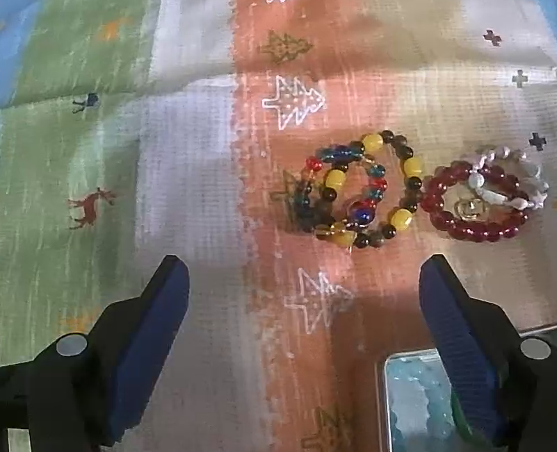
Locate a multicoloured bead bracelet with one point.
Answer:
(354, 189)

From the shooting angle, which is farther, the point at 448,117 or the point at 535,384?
the point at 448,117

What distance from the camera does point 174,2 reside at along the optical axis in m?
0.318

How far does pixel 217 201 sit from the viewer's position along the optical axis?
0.262 m

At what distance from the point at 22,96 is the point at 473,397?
34.2 cm

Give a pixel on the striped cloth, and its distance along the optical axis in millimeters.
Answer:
[53,48], 298 millimeters

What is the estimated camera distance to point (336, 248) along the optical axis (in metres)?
0.257

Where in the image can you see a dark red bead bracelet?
(482, 230)

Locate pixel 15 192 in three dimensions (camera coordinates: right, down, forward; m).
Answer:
(-0.182, -0.016, 0.256)

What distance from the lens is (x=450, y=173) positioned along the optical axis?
27.6 centimetres

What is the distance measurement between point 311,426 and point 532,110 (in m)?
0.282

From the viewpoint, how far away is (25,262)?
0.240 meters

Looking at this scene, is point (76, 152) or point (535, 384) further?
point (76, 152)

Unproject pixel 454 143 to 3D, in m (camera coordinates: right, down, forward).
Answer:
(0.126, -0.057, 0.284)

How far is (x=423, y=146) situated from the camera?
28.4cm

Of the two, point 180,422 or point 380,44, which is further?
point 380,44

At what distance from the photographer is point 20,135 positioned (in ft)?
0.879

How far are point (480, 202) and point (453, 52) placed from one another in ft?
0.419

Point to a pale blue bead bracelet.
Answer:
(418,415)

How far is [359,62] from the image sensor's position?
297 millimetres

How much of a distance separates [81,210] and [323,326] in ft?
0.542
